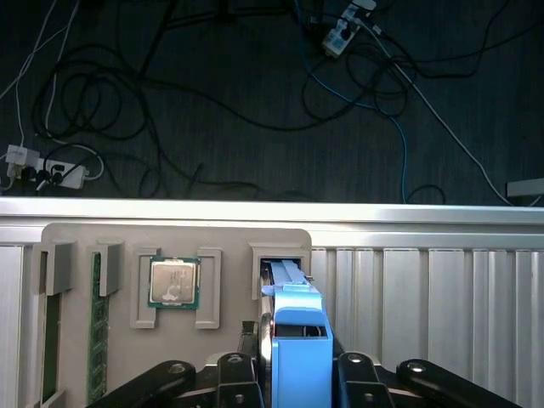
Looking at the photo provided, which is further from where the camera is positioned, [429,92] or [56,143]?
[429,92]

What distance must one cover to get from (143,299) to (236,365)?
16.9 cm

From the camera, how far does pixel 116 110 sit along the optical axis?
1065mm

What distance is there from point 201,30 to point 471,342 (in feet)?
3.716

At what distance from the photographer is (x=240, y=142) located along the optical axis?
1080 millimetres

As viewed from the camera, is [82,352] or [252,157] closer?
[82,352]

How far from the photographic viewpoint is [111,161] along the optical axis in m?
1.058

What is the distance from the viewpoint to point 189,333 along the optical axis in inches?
10.13

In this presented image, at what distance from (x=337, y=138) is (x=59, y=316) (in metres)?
0.977

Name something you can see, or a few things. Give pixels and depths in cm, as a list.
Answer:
- chip [174,282]: 24.8 cm
- memory stick [99,326]: 24.2 cm
- disk [292,292]: 13.9 cm
- grey holder [229,246]: 26.4 cm

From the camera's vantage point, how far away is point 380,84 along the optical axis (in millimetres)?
1110

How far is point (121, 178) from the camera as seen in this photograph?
3.469ft

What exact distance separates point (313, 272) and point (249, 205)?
2.95 inches

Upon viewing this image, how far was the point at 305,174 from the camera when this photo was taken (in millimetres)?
1087

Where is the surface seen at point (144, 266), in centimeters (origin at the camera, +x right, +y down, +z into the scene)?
(-9.5, 4.4, 25.0)

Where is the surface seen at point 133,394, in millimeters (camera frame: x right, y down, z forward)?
(-38, 51, 91)

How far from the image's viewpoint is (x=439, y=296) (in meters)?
0.280

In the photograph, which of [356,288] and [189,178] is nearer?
[356,288]
